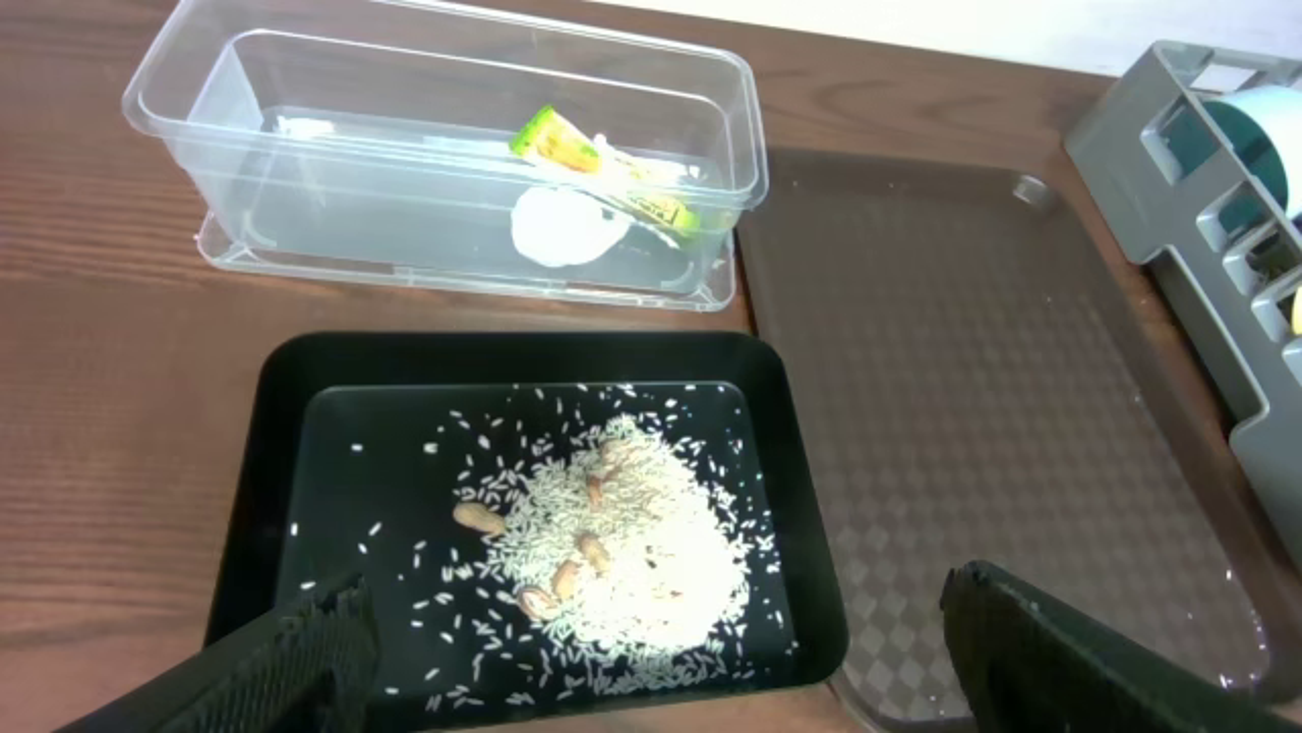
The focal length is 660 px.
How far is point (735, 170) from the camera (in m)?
0.39
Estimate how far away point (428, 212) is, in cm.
35.7
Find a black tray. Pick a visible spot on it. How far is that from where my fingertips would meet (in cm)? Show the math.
Where the fingertips would meet: at (649, 602), depth ≈ 9.5 cm
Black tray: at (359, 389), depth ≈ 36.0 cm
Ahead = object depth - fingertip depth = 36.0 - 9.5 = 26.5 cm
Right of the fingertips ≈ -16.1 cm
Down from the fingertips ≈ -2.2 cm
Straight-line distance = √(ahead² + right² + down²) = √(26.5² + (-16.1)² + (-2.2)²) = 31.1 cm
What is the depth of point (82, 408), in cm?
33.3
